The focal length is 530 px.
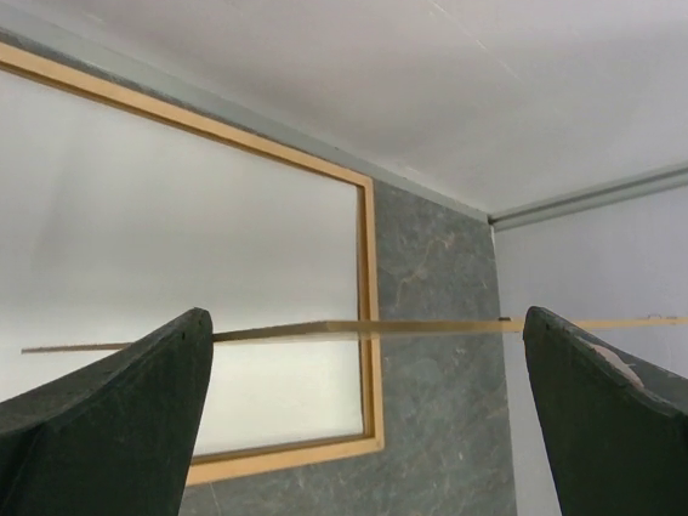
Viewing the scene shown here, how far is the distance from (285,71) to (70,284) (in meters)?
0.28

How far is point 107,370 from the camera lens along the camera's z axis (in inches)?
3.97

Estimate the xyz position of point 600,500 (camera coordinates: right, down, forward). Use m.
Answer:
(0.049, 0.046, 0.096)

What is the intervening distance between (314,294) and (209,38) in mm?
282

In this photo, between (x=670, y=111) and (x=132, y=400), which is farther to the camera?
(x=670, y=111)

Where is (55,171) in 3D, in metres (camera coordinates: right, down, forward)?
(-0.230, -0.069, 0.431)

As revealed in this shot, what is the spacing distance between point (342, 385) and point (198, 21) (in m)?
0.40

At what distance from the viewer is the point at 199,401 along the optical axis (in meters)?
0.14

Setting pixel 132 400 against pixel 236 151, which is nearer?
pixel 132 400

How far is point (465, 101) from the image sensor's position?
590 mm

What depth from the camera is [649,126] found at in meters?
0.65

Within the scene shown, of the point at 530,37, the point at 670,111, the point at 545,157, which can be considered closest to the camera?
the point at 530,37

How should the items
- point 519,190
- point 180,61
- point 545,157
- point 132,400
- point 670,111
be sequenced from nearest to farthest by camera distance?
point 132,400
point 180,61
point 670,111
point 545,157
point 519,190

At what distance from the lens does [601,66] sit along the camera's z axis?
527mm

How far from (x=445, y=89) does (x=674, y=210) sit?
44.5 centimetres

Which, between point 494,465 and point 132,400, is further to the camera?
point 494,465

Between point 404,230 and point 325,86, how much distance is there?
252 millimetres

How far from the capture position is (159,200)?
488 millimetres

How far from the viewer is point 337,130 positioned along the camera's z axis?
650 millimetres

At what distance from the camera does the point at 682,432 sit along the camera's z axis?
70 millimetres

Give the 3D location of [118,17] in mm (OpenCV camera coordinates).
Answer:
(-194, -207, 461)

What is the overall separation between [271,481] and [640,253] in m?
0.63

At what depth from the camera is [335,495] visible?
22.27 inches
